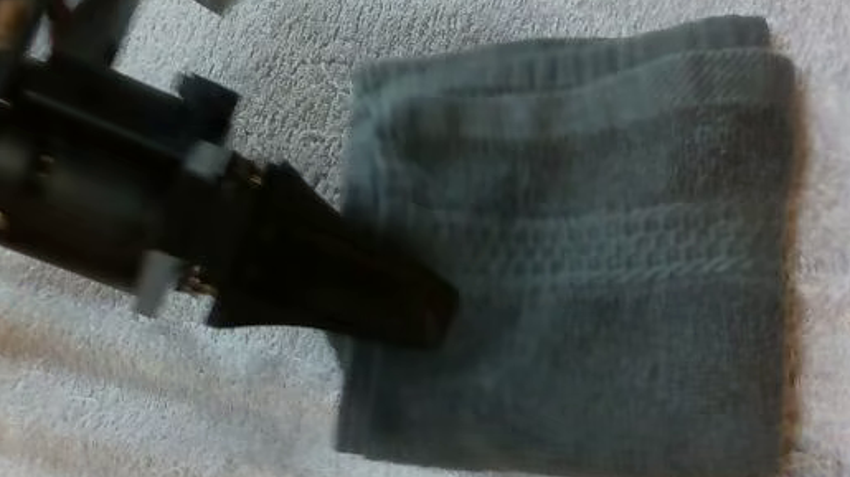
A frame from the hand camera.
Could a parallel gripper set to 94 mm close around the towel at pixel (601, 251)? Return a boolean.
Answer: False
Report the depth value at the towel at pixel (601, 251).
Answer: 326 mm from the camera.
